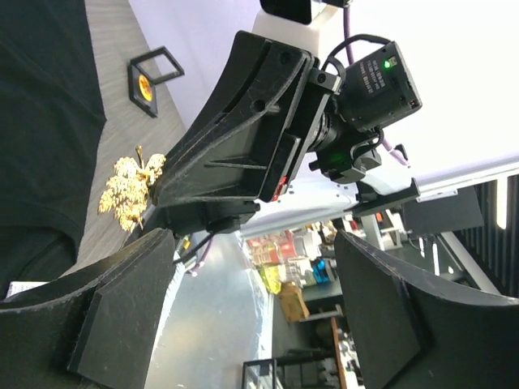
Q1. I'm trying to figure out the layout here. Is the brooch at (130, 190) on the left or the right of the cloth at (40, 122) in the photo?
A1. Right

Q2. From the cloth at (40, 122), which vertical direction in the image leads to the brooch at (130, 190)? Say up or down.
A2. Down

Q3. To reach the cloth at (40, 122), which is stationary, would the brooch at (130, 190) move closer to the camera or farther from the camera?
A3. Farther

